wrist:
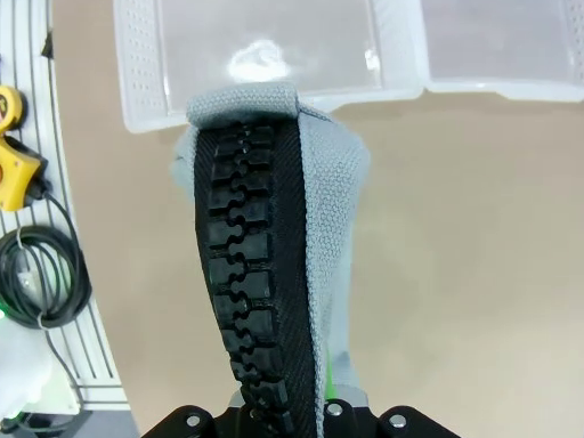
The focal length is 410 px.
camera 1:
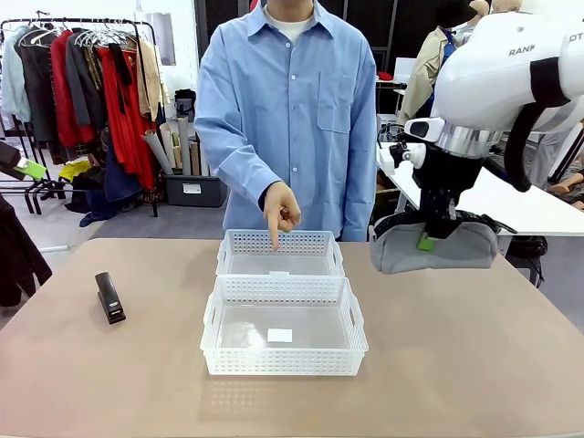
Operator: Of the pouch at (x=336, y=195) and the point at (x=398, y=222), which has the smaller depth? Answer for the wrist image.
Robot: the pouch at (x=336, y=195)
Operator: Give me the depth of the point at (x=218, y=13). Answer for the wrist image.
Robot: roughly 33.0 centimeters
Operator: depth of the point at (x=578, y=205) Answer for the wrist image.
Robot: roughly 36.7 centimeters
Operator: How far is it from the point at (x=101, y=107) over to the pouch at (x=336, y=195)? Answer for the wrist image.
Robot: roughly 32.7 centimeters
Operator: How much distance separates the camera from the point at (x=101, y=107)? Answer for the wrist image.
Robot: roughly 34.7 centimeters
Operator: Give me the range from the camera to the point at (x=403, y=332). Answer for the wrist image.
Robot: roughly 39.2 centimeters
